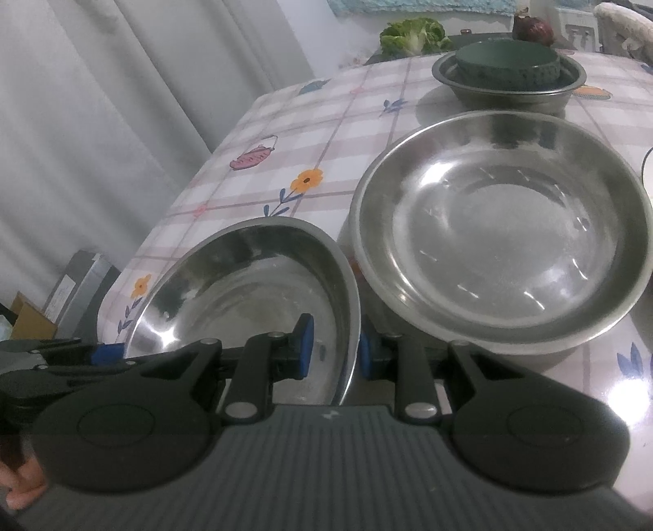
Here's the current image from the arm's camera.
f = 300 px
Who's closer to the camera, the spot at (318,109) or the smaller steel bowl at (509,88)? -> The smaller steel bowl at (509,88).
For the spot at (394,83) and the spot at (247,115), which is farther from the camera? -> The spot at (247,115).
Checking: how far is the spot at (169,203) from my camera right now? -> ~119.4cm.
